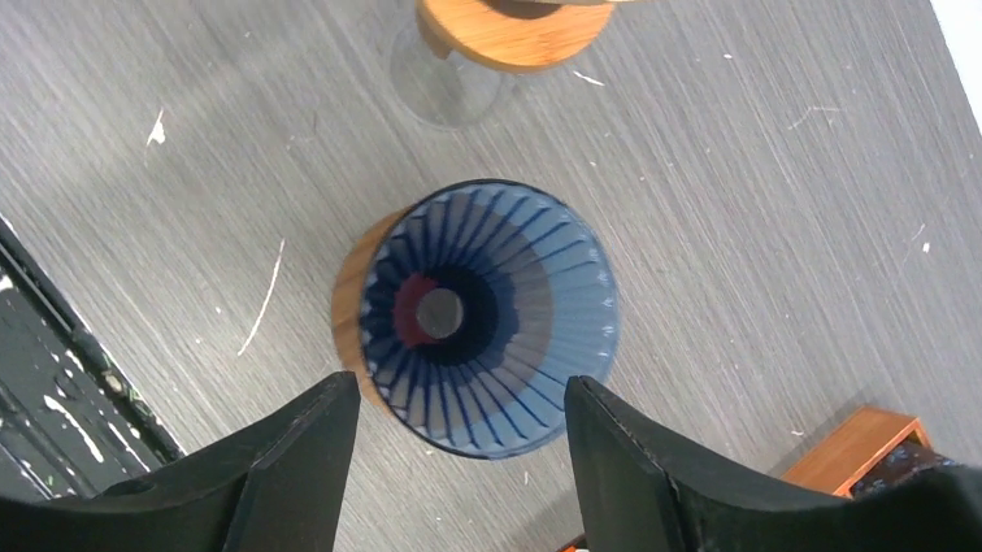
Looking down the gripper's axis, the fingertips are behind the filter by 0.08 m.
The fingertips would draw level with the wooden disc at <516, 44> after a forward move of 0.17 m.
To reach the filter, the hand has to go right.
